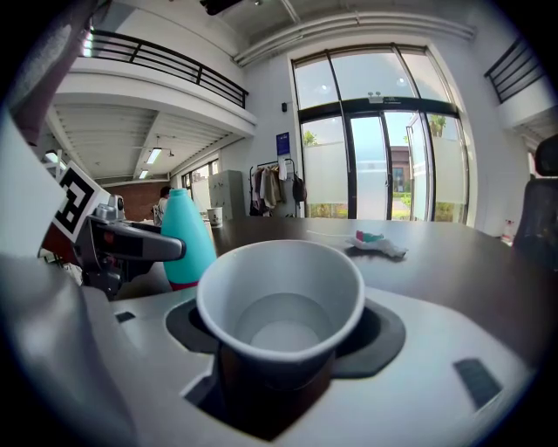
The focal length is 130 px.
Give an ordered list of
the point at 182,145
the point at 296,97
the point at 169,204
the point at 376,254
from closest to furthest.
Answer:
the point at 169,204 < the point at 376,254 < the point at 296,97 < the point at 182,145

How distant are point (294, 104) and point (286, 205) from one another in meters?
2.185

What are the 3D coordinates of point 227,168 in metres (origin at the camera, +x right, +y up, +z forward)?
(-1.519, 1.368, 3.427)

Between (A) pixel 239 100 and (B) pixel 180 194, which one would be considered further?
(A) pixel 239 100

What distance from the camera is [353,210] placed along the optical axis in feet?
7.732

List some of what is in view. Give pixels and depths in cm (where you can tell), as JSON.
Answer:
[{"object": "teal container", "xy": [188, 241], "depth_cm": 14.3}, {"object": "white paper cup", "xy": [282, 300]}]

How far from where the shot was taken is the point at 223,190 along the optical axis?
298.5cm

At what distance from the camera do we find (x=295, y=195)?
222.6 centimetres

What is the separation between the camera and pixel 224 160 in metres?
3.423

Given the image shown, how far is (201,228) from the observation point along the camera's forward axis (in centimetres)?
16.2

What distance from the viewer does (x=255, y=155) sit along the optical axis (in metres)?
2.866

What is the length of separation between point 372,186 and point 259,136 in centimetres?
262.1

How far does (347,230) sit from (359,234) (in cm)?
13.2

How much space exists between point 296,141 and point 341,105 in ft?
3.969

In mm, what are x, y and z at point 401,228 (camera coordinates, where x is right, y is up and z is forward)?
(409, -37, 352)

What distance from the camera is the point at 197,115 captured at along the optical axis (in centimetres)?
166.7

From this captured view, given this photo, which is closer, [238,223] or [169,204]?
[169,204]

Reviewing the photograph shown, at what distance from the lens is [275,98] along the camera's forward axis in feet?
7.657
